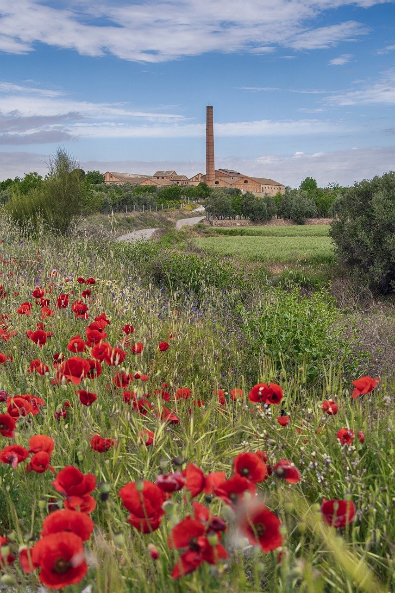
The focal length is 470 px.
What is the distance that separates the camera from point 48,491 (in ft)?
6.31

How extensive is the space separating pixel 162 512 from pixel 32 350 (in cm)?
299

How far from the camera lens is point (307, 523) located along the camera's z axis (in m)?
1.66

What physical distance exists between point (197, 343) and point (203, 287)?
370 cm

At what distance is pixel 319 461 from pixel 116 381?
3.30 ft

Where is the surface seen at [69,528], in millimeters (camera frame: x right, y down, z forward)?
(-276, 500, 1009)

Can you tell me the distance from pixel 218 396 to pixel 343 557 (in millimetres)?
1731

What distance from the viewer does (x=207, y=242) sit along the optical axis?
22.4m

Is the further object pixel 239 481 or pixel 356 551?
pixel 356 551

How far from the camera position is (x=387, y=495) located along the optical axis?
1650mm

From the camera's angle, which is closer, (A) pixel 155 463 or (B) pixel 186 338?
(A) pixel 155 463

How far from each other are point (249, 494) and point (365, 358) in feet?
14.2

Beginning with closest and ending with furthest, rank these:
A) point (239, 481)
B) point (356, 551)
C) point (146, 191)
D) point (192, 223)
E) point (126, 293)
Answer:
point (239, 481), point (356, 551), point (126, 293), point (192, 223), point (146, 191)

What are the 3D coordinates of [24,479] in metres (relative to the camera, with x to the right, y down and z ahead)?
(-0.69, 0.73, 1.87)

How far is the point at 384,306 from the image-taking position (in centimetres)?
1034

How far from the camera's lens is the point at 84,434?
2.03m

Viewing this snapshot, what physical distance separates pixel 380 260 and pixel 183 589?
468 inches

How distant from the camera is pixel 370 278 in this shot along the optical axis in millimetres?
12211

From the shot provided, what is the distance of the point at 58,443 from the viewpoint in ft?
7.17

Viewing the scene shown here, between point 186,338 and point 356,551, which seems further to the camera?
point 186,338

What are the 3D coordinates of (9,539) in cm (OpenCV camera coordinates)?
(-52, 67, 130)

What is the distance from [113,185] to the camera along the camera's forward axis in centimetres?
7562

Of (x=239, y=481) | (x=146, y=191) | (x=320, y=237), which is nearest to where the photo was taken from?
(x=239, y=481)
